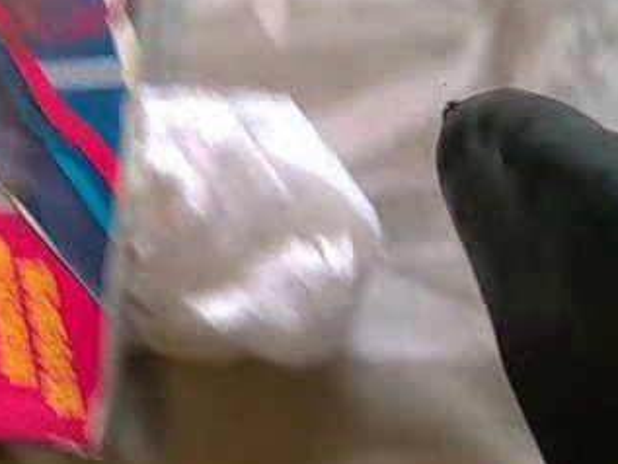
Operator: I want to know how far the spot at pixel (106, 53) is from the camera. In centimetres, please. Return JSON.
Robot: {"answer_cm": 13.7}
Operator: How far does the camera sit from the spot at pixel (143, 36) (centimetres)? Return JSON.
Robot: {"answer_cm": 14.8}
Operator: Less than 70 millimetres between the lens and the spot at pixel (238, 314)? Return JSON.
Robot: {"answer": false}
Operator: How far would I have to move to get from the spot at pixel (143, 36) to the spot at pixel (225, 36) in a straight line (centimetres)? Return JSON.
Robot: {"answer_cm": 1.6}
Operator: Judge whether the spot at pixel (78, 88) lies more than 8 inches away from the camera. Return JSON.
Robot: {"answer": false}
